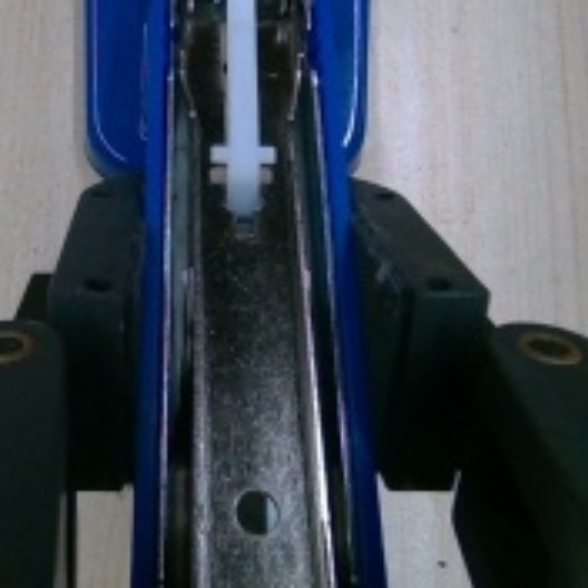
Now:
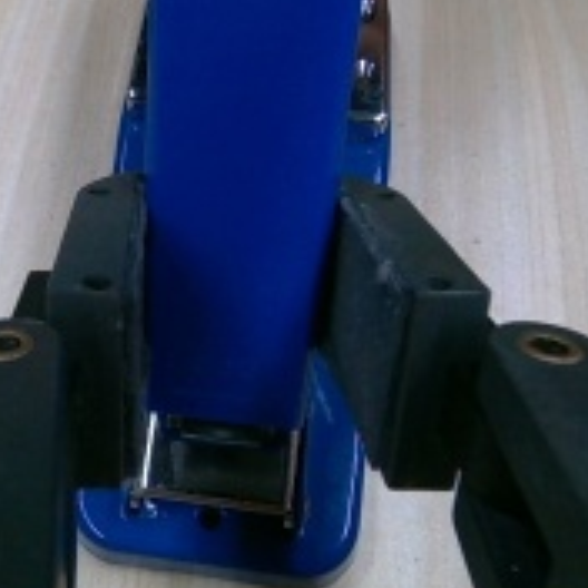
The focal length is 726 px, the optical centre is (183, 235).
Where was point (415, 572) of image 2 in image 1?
[412, 177]
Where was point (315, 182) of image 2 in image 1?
moved
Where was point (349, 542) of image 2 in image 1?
[355, 149]
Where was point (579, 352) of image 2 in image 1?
on the gripper
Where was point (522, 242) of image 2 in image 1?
out of view
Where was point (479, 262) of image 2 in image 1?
out of view
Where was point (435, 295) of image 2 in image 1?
on the gripper
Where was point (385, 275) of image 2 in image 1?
on the gripper
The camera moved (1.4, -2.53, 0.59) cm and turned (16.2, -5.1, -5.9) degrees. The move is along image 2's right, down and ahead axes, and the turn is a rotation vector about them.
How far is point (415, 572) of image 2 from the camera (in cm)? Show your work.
Same point in image 1: (412, 177)
Lens distortion: small
With the camera's turn undone = (412, 177) rotated by (-16.2, 5.1, 5.9) degrees = (486, 415)
Parallax in y = 415 - 572 = -157 px
Pixels from centre = 415 - 235 = 180 px
Depth = (focal length × move down - pixels from centre × move ahead) / parallax = (726 × (-2.53) - 180 × 0.59) / (-157) = (-1836.78 - 106.2) / (-157) = -1942.98 / (-157) = 12.4 cm
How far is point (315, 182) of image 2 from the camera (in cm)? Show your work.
Same point in image 1: it moved, so can't triangulate
Depth ≈ 8.4 cm
